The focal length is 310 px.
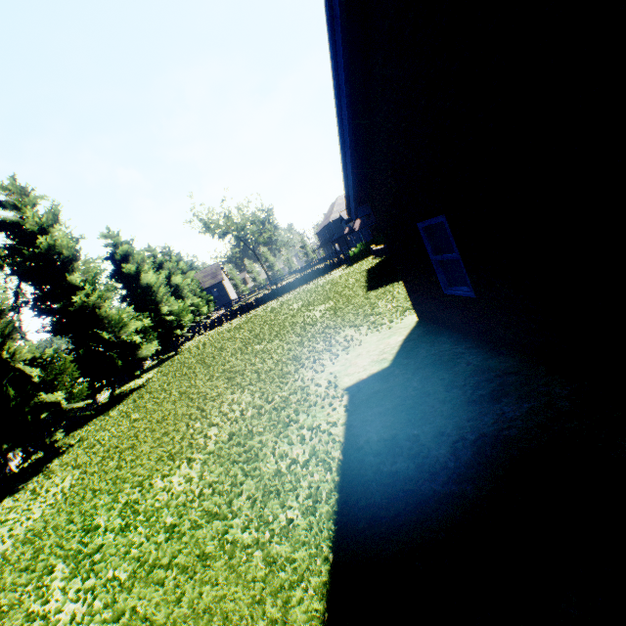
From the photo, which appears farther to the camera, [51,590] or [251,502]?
[51,590]

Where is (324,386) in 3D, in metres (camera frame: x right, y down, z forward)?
(0.26, 1.70, 7.20)

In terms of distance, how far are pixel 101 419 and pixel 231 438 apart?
39.1 feet

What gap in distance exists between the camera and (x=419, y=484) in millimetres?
3551

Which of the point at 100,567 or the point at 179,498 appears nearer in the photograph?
the point at 100,567

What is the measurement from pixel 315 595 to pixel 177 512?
318 cm

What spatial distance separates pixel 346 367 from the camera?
7.69 metres

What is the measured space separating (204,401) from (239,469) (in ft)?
17.2

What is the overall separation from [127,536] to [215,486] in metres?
1.54

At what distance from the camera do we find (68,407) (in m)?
12.9

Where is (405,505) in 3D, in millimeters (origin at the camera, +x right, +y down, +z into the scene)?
(991, 2060, 3355)

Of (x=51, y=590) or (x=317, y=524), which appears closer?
(x=317, y=524)

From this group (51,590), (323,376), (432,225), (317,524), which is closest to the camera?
(317,524)

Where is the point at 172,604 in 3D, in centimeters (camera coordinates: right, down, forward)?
(-156, 325, 348)

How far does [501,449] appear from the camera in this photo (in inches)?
138

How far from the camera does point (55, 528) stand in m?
6.41

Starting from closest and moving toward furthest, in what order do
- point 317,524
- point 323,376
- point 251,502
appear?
point 317,524
point 251,502
point 323,376

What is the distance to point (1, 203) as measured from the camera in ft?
56.2

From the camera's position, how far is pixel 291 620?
2.74 meters

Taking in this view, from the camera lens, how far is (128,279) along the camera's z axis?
27422mm

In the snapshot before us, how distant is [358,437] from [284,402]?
2.79m

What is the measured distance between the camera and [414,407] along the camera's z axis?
16.2ft

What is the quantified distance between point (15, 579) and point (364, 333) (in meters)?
8.80
